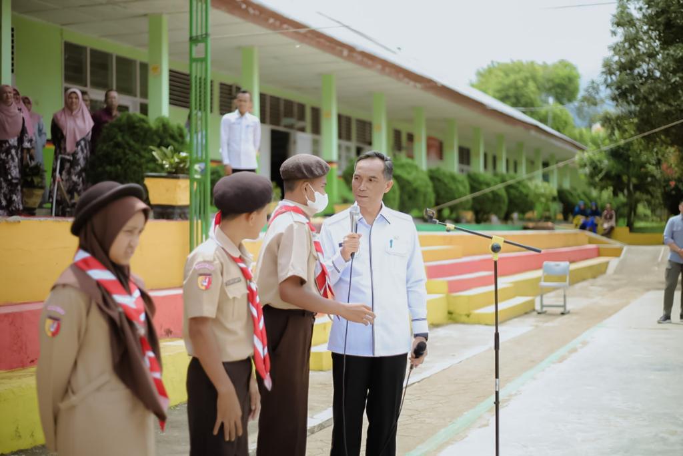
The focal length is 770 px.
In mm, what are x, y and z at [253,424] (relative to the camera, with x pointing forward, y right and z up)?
(5992, -681, -1522)

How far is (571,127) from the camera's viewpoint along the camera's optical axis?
2357 inches

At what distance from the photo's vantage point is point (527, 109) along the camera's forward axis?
5947 cm

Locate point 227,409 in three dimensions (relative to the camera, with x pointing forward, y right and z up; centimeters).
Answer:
(290, -43, -68)

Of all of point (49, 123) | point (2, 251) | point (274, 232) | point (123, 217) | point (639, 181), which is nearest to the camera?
point (123, 217)

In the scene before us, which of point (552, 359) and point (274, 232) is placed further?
point (552, 359)

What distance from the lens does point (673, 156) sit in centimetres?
1825

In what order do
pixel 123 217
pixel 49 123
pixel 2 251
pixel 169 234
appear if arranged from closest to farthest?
1. pixel 123 217
2. pixel 2 251
3. pixel 169 234
4. pixel 49 123

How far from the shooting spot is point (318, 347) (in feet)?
27.2

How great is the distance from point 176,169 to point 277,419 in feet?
19.0

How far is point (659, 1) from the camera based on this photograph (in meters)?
15.6

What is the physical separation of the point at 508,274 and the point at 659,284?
5.21 metres

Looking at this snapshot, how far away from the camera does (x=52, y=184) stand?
9008mm

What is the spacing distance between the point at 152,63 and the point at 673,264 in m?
8.42

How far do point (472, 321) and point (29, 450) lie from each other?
8.05 meters

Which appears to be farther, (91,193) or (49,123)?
(49,123)

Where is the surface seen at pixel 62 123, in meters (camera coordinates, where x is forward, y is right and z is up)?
(9.02, -3.26, 1.22)

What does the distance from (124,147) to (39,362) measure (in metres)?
7.31

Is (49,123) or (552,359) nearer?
(552,359)

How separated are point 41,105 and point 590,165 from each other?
23.2 m

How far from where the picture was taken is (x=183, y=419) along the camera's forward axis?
5918mm

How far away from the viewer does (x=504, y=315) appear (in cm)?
1248

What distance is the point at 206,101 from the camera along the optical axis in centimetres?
823
